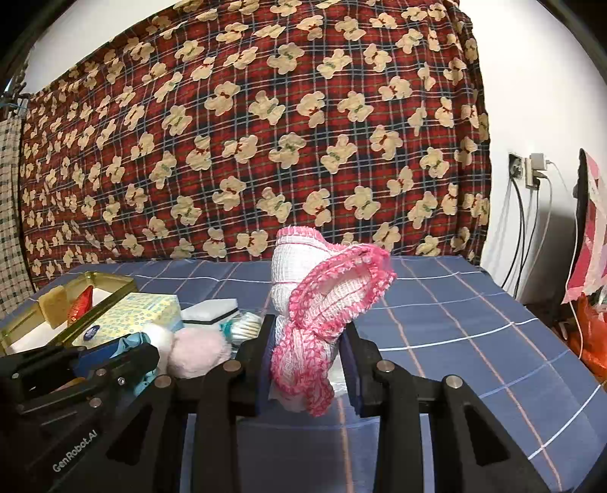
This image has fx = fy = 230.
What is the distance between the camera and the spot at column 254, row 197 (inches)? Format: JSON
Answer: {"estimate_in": 18.4}
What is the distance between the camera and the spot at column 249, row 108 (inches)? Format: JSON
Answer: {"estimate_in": 15.2}
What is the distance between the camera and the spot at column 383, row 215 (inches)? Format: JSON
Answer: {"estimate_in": 19.0}
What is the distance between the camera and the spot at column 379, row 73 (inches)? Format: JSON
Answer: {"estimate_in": 14.4}
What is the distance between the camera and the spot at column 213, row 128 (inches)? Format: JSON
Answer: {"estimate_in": 15.5}
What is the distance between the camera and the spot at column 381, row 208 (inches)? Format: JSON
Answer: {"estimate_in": 18.8}
